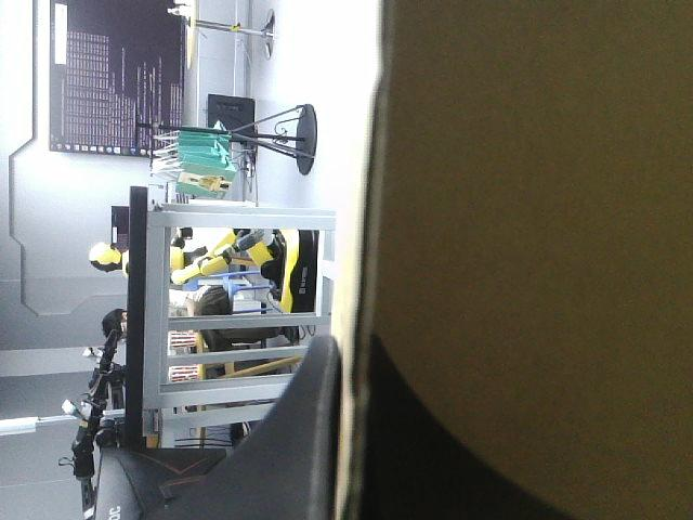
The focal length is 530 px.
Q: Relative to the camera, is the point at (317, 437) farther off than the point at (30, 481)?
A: No
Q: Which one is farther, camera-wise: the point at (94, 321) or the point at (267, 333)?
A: The point at (94, 321)
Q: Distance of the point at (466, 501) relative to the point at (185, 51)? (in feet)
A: Approx. 17.4 ft
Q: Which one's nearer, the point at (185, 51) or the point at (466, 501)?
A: The point at (466, 501)
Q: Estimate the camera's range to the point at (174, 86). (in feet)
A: Approx. 16.1 ft
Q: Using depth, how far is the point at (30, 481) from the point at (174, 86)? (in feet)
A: Approx. 10.9 ft
